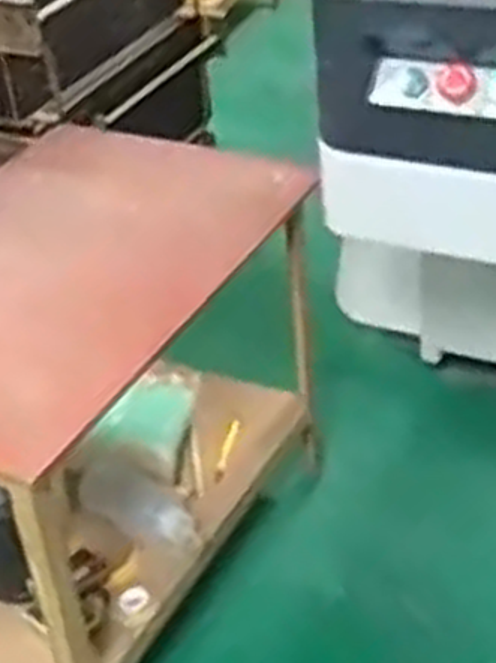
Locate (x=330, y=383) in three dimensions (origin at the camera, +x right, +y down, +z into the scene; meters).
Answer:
(0.140, 0.088, 2.016)

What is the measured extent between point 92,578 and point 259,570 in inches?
10.99

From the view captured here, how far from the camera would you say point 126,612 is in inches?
55.35

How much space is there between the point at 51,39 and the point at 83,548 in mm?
774

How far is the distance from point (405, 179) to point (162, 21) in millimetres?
941

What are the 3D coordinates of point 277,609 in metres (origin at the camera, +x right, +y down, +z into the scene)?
(0.039, 0.365, 1.553)

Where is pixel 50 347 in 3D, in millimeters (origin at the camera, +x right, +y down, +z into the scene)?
(-219, 17, 1302)

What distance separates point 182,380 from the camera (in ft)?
5.74

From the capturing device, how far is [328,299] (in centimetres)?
198.4

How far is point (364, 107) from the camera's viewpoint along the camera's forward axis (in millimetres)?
1273

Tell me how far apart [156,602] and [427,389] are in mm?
695

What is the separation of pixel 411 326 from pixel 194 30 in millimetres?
693

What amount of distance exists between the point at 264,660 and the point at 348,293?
676 mm

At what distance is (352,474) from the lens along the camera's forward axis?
193.5cm

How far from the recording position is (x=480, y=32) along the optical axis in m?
1.20

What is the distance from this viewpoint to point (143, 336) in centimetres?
129.1

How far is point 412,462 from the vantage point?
1.91 metres

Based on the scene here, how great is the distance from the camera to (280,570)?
5.260ft
